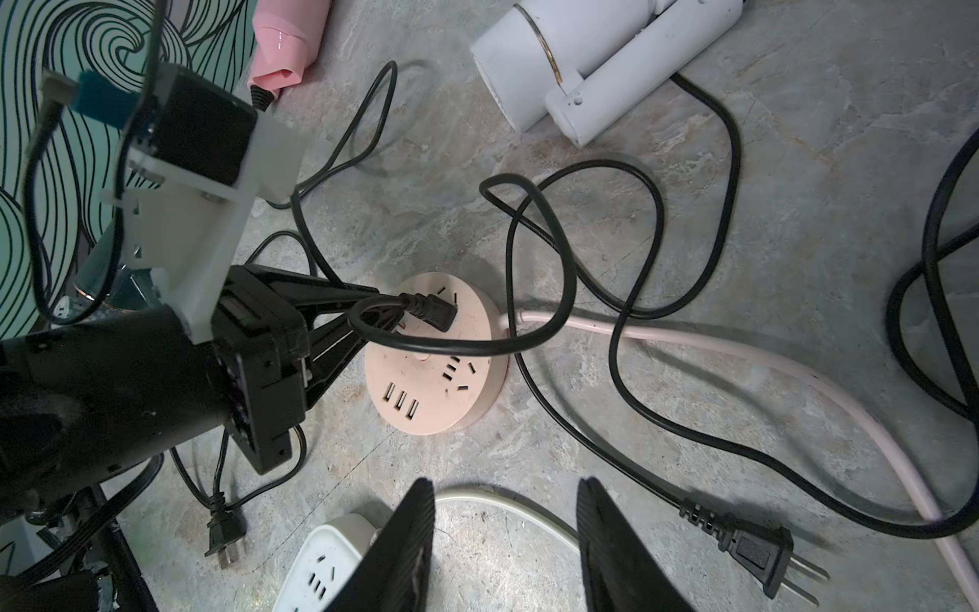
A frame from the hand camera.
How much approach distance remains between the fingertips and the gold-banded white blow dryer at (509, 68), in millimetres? 206 millimetres.
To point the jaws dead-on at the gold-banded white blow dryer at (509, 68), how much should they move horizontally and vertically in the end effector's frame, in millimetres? Right by 6 millimetres, up by 115 millimetres.
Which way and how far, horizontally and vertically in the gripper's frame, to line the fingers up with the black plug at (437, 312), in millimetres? Left by 42 millimetres, down by 22 millimetres.
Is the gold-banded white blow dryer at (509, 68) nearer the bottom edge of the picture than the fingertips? No.
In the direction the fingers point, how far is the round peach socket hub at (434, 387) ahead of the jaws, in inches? 4.9 inches.
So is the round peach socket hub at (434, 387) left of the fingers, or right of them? Left.
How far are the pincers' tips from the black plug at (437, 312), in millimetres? 151 millimetres.
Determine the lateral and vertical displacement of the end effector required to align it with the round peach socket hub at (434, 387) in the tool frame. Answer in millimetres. Left by 44 millimetres, down by 65 millimetres.
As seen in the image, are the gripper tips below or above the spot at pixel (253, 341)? Below.
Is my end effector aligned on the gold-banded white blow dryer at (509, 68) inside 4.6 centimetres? No.
